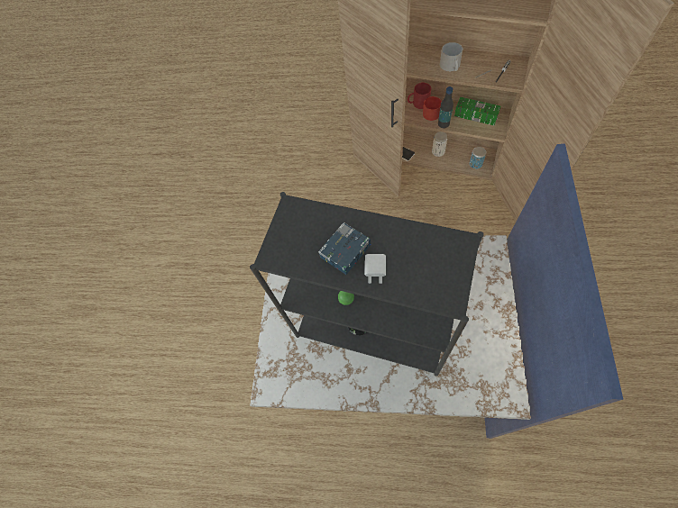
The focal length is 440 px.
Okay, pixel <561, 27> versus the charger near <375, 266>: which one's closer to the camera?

the charger near <375, 266>

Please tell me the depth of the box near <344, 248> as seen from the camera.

0.91 m

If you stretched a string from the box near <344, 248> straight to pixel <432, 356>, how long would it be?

0.62 m

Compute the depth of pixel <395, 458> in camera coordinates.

1.89 m

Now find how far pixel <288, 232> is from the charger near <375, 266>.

0.22 m

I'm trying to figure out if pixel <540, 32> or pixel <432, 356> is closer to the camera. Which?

pixel <432, 356>

